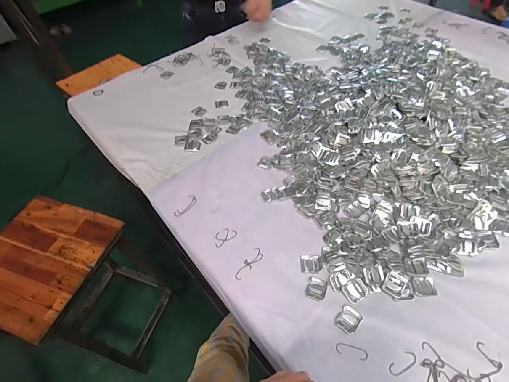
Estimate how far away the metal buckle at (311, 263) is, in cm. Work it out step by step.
Edge pixels: (300, 264), (322, 264)
Real size ≈ 3.8 cm
Size in the image = 322 − 300 = 22 px
Focal length ≈ 290 px
Distance from the camera = focal length × real size / size in the image = 290 × 3.8 / 22 = 50.1 cm
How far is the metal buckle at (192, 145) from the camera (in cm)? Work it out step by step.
Edge pixels: (184, 145), (201, 145)
Real size ≈ 3.8 cm
Size in the image = 201 − 184 = 17 px
Distance from the camera = focal length × real size / size in the image = 290 × 3.8 / 17 = 64.8 cm
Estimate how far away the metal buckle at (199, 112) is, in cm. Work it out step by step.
Edge pixels: (194, 108), (202, 116)
Real size ≈ 3.0 cm
Size in the image = √((202 − 194)² + (116 − 108)²) = 11 px
Distance from the camera = focal length × real size / size in the image = 290 × 3.0 / 11 = 79.1 cm
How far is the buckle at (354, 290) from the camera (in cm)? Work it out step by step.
Edge pixels: (344, 296), (363, 283)
Real size ≈ 3.7 cm
Size in the image = √((363 − 344)² + (296 − 283)²) = 23 px
Distance from the camera = focal length × real size / size in the image = 290 × 3.7 / 23 = 46.7 cm
